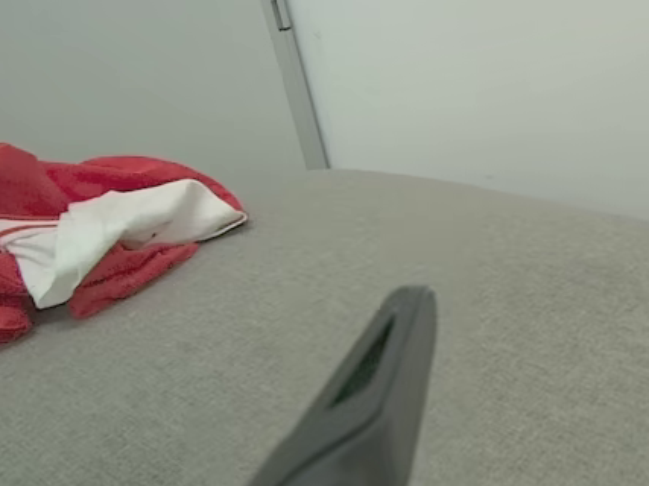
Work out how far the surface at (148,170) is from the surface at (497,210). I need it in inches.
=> Roughly 10 inches.
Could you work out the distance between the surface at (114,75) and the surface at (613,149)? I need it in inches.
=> Roughly 20 inches.
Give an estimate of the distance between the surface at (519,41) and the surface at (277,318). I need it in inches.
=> Estimated: 16 inches.
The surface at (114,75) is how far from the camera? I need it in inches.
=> 34 inches from the camera.
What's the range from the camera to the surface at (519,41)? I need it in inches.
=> I'd estimate 27 inches.
